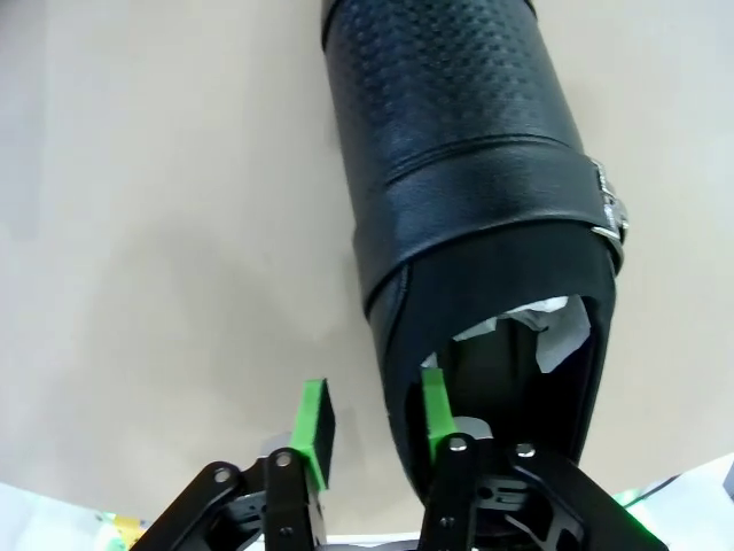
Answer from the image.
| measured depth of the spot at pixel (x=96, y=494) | 9.2 inches |
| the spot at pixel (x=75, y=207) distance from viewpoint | 6.9 inches |
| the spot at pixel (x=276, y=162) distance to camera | 6.7 inches |
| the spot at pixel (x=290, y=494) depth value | 3.4 inches |
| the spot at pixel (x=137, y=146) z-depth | 6.6 inches |
